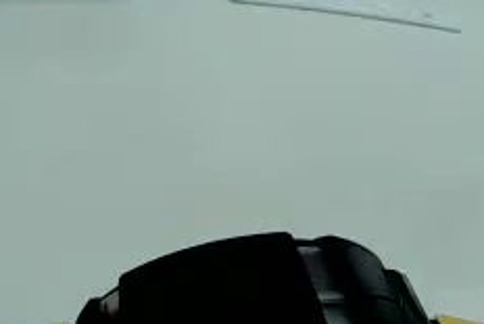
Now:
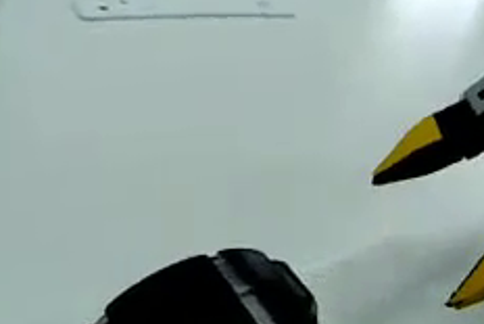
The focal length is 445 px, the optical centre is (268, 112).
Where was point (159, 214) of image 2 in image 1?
[269, 204]
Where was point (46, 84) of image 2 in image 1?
[177, 53]
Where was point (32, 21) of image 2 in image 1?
out of view
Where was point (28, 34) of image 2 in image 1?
[169, 7]
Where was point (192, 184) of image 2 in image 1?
[317, 180]
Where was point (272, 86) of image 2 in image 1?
[426, 94]
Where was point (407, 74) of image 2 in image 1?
out of view
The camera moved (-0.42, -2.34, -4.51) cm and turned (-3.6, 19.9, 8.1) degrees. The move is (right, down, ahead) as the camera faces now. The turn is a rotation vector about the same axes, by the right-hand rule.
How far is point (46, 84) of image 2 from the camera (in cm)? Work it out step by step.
Same point in image 1: (177, 53)
Lens distortion: too large to triangulate
Estimated depth ~ 32.7 cm
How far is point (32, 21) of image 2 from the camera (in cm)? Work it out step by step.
Same point in image 1: out of view, so can't triangulate
Estimated depth ~ 40.8 cm
